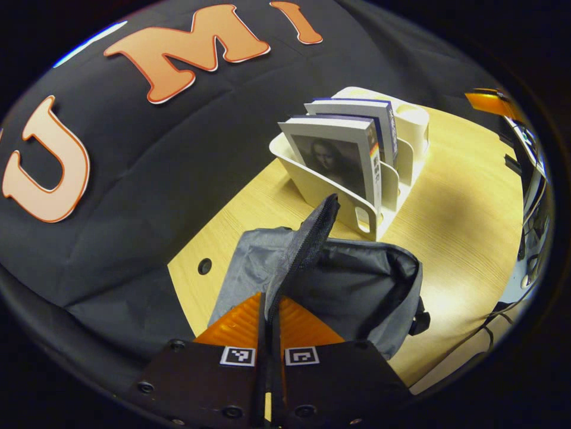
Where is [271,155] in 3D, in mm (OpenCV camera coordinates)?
(-44, -226, 617)

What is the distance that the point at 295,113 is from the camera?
566 mm

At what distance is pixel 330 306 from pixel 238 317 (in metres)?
0.253

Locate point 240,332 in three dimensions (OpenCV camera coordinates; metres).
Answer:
(-0.022, 0.071, 0.081)

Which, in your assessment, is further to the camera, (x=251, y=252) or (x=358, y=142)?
(x=251, y=252)

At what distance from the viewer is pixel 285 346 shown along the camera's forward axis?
0.071m

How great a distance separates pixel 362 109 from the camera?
248 mm

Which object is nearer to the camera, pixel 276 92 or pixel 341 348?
pixel 341 348

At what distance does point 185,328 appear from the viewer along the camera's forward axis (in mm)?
488

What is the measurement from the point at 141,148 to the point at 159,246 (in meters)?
0.353

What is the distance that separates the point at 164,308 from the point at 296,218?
633mm

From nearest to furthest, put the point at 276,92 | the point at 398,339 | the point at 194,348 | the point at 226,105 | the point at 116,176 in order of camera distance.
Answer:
the point at 194,348 → the point at 398,339 → the point at 116,176 → the point at 226,105 → the point at 276,92

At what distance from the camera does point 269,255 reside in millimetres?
396

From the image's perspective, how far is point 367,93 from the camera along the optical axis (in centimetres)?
39.5

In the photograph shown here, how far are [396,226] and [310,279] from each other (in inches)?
8.49

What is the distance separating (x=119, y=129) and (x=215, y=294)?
51.0 cm

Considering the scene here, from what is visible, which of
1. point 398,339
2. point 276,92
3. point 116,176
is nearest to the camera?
point 398,339

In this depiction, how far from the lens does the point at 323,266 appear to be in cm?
34.3

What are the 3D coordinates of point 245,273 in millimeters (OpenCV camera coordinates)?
(-85, 148, 393)

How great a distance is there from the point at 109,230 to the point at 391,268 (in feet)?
2.113

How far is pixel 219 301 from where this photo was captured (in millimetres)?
371

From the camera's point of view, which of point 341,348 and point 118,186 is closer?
point 341,348

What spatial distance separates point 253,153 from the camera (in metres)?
0.555
